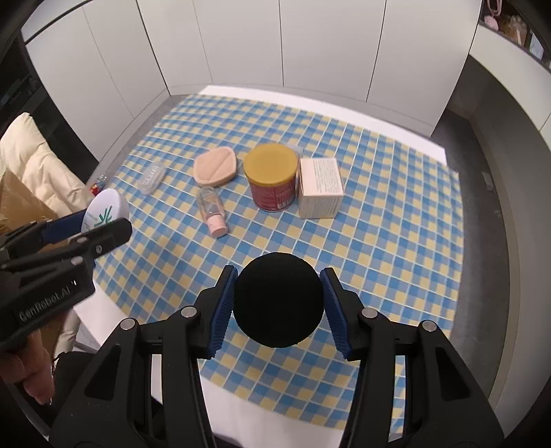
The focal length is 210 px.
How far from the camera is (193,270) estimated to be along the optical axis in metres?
0.227

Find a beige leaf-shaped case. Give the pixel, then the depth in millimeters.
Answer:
(215, 167), 273 millimeters

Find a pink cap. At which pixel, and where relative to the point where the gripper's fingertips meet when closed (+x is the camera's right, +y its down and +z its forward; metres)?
(217, 226), offset (-0.066, -0.026, 0.099)

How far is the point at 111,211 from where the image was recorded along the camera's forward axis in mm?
122

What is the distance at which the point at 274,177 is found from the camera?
0.676ft

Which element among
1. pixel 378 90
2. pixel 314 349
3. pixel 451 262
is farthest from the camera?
pixel 378 90

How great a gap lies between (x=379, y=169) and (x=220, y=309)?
11.22 inches

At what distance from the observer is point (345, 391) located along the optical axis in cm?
15.6

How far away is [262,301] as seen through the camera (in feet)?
0.359

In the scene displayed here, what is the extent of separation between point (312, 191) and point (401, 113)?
110.1 centimetres

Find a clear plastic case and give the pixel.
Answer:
[152,177]

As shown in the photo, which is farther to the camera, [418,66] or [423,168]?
[418,66]

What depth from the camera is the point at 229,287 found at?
100 millimetres

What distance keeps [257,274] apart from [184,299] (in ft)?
0.487

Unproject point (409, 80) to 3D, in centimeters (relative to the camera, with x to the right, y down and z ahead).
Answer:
(65.2, -66.9, 72.3)

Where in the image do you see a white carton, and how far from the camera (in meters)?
(320, 188), 0.208 meters

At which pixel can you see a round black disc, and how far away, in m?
(279, 300), 0.109 m

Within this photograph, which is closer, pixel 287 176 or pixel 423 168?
pixel 287 176

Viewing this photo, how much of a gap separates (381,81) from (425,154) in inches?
31.78

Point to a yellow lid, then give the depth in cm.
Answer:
[272,179], 20.5 cm

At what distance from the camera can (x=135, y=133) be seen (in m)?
1.096

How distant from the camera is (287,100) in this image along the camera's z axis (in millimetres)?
365

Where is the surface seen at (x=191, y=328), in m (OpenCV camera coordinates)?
(-0.033, 0.043, 0.069)
